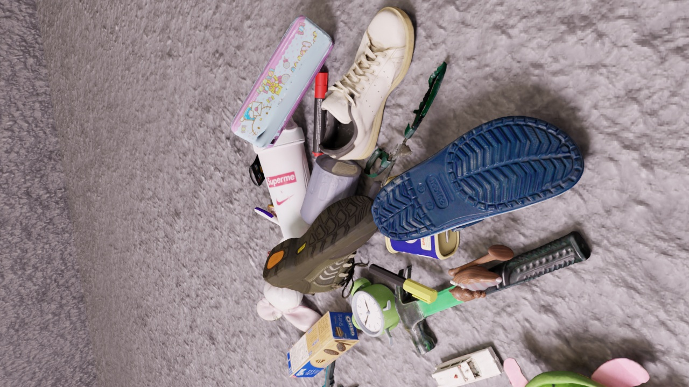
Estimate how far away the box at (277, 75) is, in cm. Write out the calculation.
Edge pixels: (317, 26), (247, 142)
True span across the line of sight ≈ 21.9 cm
Span in pixels = √((317 − 247)² + (142 − 26)²) = 135 px
Focal length ≈ 490 px
Distance from the camera = focal length × true span / span in pixels = 490 × 21.9 / 135 = 79.5 cm
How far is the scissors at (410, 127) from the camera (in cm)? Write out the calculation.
Edge pixels: (447, 64), (367, 176)
True span across the line of sight ≈ 19.6 cm
Span in pixels = √((447 − 367)² + (176 − 64)²) = 138 px
Distance from the camera = focal length × true span / span in pixels = 490 × 19.6 / 138 = 69.6 cm
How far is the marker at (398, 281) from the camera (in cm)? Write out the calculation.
Edge pixels: (368, 269), (436, 298)
True span across the line of sight ≈ 11.2 cm
Span in pixels = √((436 − 368)² + (298 − 269)²) = 74 px
Distance from the camera = focal length × true span / span in pixels = 490 × 11.2 / 74 = 74.2 cm
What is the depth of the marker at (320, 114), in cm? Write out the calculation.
Edge pixels: (321, 70), (318, 156)
True span across the line of sight ≈ 14.9 cm
Span in pixels = √((321 − 318)² + (156 − 70)²) = 86 px
Distance from the camera = focal length × true span / span in pixels = 490 × 14.9 / 86 = 84.9 cm
